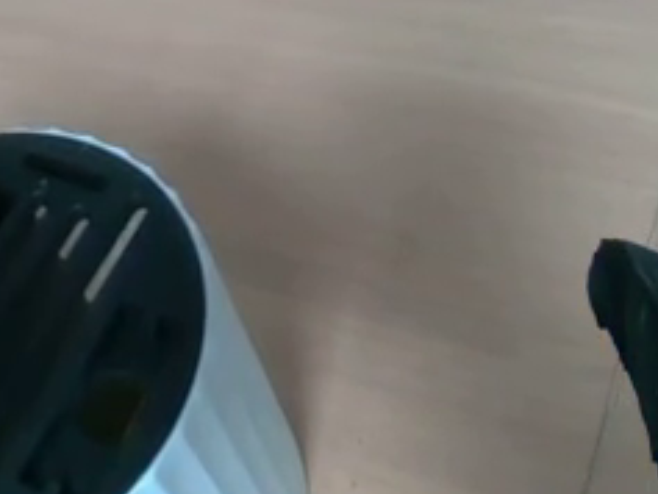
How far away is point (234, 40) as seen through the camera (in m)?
0.575

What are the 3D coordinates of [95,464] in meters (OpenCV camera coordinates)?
(-0.059, 0.055, 0.222)

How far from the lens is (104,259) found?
0.254m

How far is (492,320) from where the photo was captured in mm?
456

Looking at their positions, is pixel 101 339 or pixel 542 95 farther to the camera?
pixel 542 95

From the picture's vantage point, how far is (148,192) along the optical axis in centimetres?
26.3

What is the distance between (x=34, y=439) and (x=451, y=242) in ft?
0.968

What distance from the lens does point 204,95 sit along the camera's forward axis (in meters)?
0.552

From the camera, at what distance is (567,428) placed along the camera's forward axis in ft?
1.390

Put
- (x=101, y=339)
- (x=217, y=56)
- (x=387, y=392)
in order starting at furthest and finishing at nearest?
(x=217, y=56) > (x=387, y=392) > (x=101, y=339)

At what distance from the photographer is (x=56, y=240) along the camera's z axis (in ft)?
0.850

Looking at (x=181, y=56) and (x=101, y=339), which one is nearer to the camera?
(x=101, y=339)

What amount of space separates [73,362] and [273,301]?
0.773ft

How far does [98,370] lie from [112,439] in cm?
2.1

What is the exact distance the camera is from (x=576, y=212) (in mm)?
485

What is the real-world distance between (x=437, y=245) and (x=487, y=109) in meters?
0.093

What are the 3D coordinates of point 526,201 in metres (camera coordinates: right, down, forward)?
(0.099, -0.023, 0.492)

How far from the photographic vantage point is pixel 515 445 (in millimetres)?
421

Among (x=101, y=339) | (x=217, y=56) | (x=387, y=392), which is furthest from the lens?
(x=217, y=56)

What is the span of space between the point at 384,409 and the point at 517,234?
0.385 ft

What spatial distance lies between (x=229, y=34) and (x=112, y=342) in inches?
14.76

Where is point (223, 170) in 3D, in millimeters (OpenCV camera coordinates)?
(-62, -44, 518)

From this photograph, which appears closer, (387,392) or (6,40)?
(387,392)
